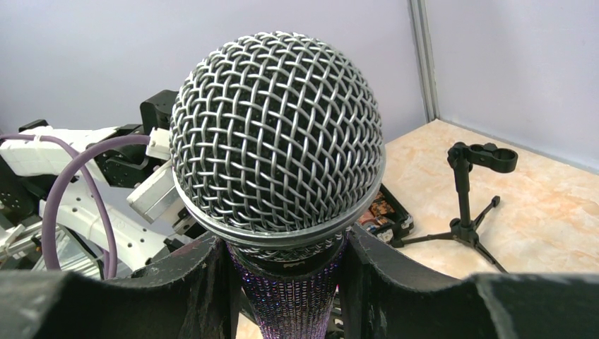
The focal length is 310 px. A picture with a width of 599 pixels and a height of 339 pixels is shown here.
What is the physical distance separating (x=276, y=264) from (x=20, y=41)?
786 millimetres

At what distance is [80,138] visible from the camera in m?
0.391

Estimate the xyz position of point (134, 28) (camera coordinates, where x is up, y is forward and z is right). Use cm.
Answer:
(30.2, 63.8, -34.8)

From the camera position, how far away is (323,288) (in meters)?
0.110

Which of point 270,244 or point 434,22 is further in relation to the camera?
point 434,22

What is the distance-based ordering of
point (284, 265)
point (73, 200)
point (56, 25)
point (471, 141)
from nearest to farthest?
point (284, 265)
point (73, 200)
point (56, 25)
point (471, 141)

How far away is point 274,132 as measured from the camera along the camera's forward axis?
6.7cm

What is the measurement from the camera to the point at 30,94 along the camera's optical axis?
2.053 ft

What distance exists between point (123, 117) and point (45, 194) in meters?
0.282

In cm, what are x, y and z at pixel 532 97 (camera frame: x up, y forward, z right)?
(15.1, 61.8, 47.7)

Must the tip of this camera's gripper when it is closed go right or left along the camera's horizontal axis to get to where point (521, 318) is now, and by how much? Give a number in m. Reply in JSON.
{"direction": "right", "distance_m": 0.027}

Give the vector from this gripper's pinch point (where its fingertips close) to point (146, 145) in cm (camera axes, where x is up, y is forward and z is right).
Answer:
(5.1, 20.6, -17.5)

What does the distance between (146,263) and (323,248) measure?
0.485m

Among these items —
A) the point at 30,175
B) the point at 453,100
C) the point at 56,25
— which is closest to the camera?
the point at 30,175

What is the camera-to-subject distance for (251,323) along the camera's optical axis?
1.702 feet

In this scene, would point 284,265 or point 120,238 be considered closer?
point 284,265

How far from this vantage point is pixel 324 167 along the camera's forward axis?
0.230 ft

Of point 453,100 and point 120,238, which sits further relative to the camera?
point 453,100

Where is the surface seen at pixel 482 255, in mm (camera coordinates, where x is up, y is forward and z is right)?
(-129, 467, 281)

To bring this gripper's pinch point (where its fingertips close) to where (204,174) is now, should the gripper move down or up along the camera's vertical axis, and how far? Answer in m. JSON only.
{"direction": "up", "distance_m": 0.020}

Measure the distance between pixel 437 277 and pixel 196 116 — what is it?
0.220 feet

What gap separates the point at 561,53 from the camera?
1.748ft

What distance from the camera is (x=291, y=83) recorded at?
0.225 feet

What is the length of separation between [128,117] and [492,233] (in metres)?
0.776

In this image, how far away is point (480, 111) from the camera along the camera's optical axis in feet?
2.506

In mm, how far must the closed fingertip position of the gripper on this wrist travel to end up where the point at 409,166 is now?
656

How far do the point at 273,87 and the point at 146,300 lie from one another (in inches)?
1.88
